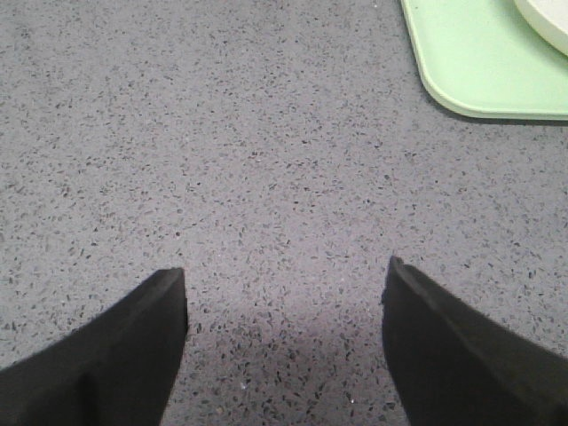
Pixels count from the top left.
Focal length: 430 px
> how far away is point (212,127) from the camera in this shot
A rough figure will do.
About 0.27 m.
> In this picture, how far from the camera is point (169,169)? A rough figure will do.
Depth: 0.25 m.
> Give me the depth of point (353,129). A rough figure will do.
The depth is 0.27 m.
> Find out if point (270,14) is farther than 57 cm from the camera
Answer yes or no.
No.
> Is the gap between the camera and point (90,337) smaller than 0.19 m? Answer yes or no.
Yes.
